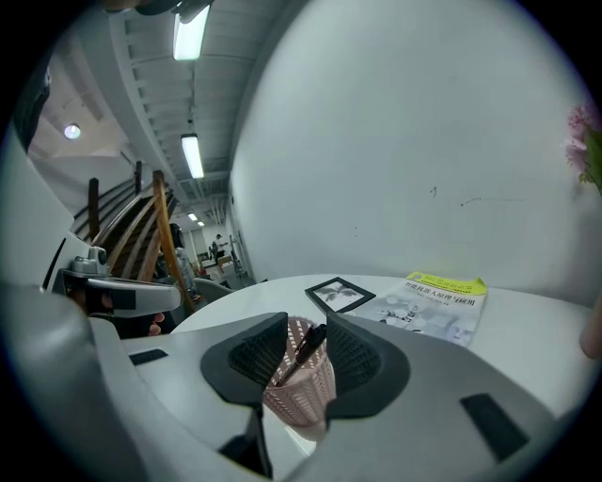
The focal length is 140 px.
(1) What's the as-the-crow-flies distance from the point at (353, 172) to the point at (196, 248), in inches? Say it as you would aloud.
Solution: one hundred eighty-two inches
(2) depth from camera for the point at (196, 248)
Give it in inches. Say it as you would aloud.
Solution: one hundred forty-three inches
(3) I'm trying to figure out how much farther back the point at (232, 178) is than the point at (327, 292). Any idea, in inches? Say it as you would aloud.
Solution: seventy-eight inches
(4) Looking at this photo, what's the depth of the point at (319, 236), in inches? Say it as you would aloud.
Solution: twenty-five inches
